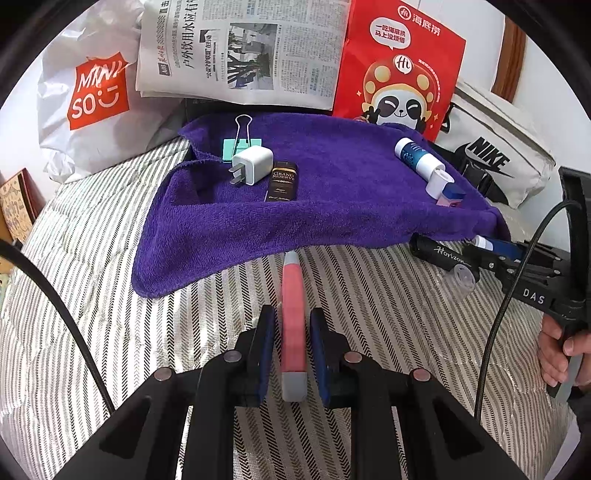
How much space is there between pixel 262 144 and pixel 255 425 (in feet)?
0.894

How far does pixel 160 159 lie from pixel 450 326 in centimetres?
34.6

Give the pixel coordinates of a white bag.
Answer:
(96, 92)

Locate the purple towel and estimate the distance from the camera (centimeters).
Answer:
[332,192], 20.3 centimeters

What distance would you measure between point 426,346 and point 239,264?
0.445 ft

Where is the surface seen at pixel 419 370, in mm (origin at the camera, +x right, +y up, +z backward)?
(47, -42, -67)

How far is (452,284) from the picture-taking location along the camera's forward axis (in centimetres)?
15.7

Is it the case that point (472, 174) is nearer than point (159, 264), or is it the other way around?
point (159, 264)

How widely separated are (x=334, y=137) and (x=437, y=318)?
0.260m

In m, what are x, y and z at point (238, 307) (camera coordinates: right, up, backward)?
(-0.031, -0.030, -0.128)

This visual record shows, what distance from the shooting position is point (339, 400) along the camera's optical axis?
0.214 ft

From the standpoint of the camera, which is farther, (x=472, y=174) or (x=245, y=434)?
(x=472, y=174)

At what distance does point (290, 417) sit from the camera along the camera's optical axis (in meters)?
0.092

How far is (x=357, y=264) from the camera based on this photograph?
0.157 metres

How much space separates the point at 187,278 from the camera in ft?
0.436

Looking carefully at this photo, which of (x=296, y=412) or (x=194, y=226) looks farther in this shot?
(x=194, y=226)

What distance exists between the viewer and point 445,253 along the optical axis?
0.524 ft

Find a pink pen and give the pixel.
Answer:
(294, 321)

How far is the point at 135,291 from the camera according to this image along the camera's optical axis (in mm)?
118

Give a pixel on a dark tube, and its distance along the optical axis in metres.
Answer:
(283,181), 0.187 metres

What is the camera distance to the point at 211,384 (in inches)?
2.45
